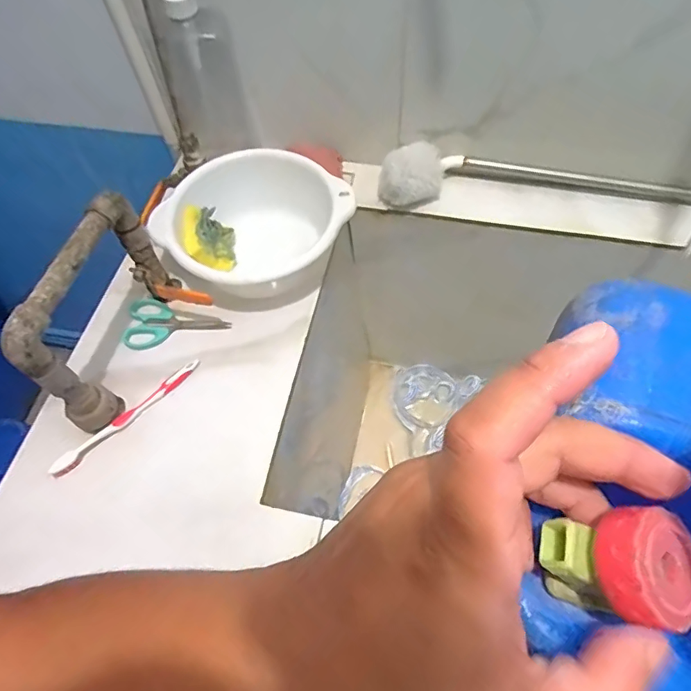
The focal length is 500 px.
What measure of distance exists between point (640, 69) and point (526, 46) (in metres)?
0.12

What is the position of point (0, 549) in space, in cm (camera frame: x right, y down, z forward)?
(-33.1, 19.6, 47.7)

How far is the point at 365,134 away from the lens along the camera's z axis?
678 mm

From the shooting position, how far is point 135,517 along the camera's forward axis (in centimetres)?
50.0

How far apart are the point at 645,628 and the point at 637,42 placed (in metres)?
0.59

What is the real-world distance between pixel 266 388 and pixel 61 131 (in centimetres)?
69.1

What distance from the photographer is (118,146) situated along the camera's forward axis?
0.88 metres

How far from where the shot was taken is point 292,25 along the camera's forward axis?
599mm

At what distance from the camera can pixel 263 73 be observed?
2.065 feet

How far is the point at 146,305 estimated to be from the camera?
60.2 centimetres

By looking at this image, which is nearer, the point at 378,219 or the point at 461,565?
the point at 461,565

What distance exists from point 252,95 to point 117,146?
1.217ft

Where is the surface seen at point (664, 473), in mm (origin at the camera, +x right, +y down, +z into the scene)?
(107, 43, 167)

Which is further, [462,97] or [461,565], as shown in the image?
[462,97]

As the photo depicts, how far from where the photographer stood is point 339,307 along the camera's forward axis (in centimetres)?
82.6

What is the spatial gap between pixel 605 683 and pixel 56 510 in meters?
0.51

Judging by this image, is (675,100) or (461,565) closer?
(461,565)

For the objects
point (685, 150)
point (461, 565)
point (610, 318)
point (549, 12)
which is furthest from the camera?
point (685, 150)

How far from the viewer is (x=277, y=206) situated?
0.62 meters

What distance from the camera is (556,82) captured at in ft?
1.89

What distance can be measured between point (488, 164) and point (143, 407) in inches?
21.06

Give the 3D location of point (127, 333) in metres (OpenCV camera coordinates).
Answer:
(-0.257, -0.014, 0.586)

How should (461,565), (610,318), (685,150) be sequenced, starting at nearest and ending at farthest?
1. (461,565)
2. (610,318)
3. (685,150)
